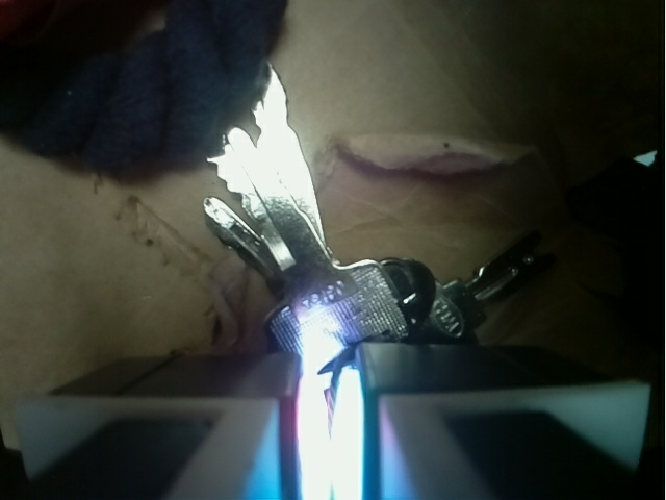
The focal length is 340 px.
**Question:** What's the depth of the spot at pixel x=80, y=371 in this frame? A rough figure will do. Don't use digits.
**Answer:** Three inches.

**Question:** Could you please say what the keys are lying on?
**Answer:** A brown, cardboard-like surface

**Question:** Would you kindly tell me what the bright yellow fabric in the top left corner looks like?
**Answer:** The large fabric at the top left is actually dark blue, not bright yellow.

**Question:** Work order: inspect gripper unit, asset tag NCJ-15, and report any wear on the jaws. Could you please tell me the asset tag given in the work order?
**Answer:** NCJ-15

**Question:** Find the depth of the spot at pixel x=252, y=334. A rough figure will do. Don't use digits.
**Answer:** Three inches.

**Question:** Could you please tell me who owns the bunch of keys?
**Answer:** I'm afraid the photo can't tell me who owns them.

**Question:** depth from camera for the spot at pixel x=529, y=201
A rough figure will do. Don't use digits.
**Answer:** Three inches.

**Question:** What's the z-distance of the spot at pixel x=416, y=74 from the camera? A rough figure will do. Don't use digits.
**Answer:** Three inches.

